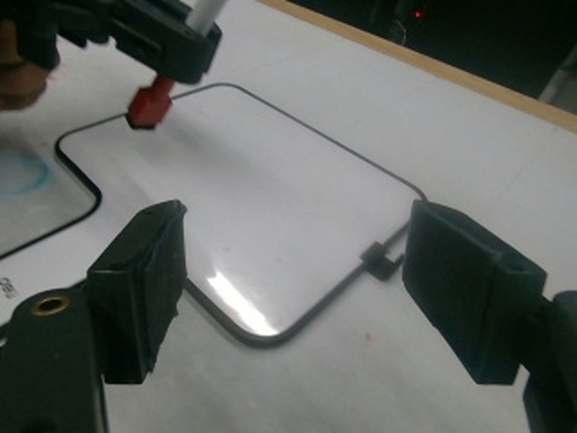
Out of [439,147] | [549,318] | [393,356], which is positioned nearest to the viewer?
[549,318]

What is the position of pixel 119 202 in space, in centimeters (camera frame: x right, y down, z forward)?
(-9.5, -0.8, 21.6)

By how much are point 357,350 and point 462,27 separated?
187.0cm

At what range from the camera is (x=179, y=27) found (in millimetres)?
160

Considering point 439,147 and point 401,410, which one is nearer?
point 401,410

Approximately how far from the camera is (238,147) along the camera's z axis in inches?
10.71

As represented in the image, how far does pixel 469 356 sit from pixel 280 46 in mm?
410

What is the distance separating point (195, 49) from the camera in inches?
6.40

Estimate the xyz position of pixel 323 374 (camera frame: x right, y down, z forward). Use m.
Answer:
(0.015, 0.067, 0.167)

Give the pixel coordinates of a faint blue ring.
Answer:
[0,172]

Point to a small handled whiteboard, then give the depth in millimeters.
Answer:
(262, 181), 248 millimeters

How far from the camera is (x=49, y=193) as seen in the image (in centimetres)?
21.8

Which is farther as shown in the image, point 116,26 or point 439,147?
point 439,147

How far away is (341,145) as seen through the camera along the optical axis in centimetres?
29.2

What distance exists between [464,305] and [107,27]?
0.539ft

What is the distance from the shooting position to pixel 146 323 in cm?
7.1

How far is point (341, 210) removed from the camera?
0.785 ft

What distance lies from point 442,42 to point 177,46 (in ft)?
6.267

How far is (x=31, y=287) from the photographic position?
6.67 inches
